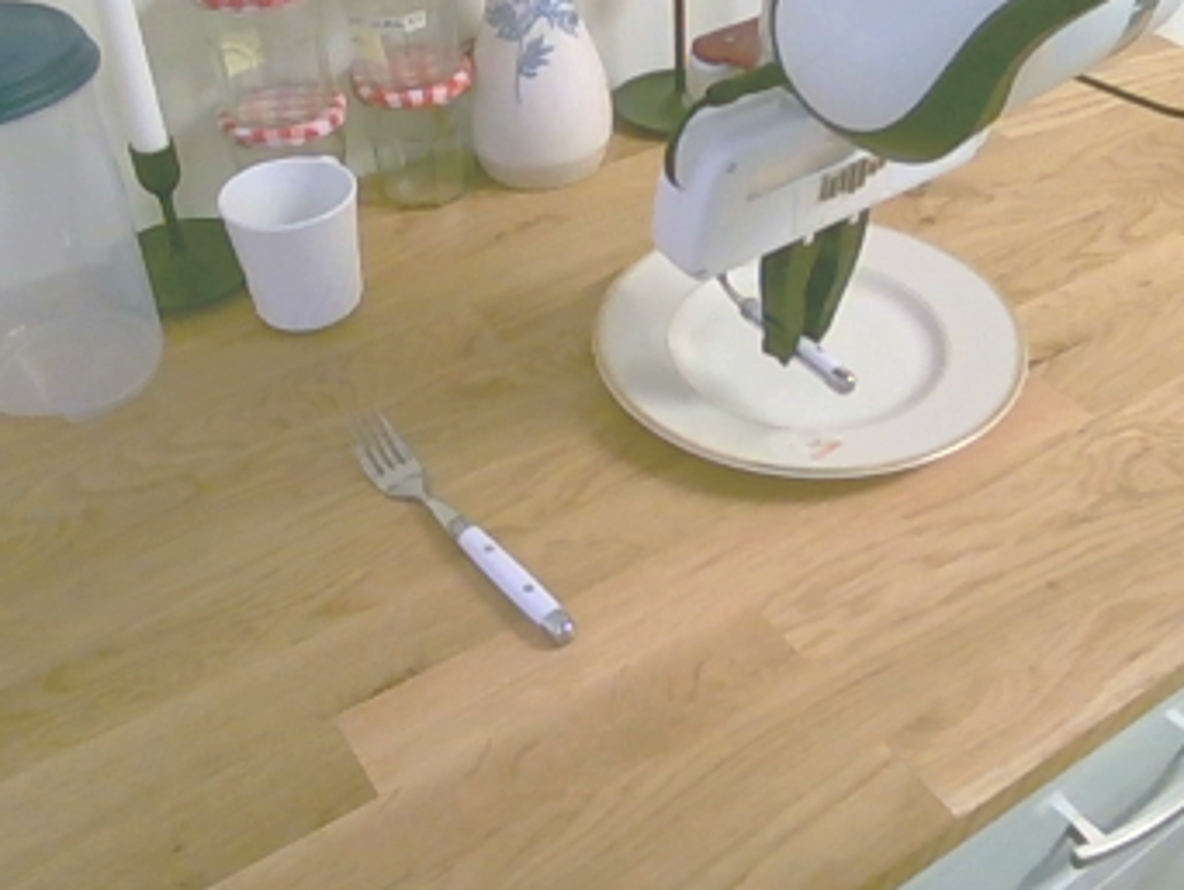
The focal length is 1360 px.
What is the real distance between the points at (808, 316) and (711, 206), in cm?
13.8
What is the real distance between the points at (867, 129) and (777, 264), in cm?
23.6
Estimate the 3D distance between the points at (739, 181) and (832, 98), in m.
0.14
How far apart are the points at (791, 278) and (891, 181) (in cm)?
7.0
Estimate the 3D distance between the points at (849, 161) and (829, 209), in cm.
2.7
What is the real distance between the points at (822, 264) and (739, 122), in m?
0.12
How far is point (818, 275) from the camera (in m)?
0.70
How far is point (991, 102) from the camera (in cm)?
44.5
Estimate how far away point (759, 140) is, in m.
0.60
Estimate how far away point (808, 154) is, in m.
0.63
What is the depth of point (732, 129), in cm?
59.6
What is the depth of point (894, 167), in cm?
67.5
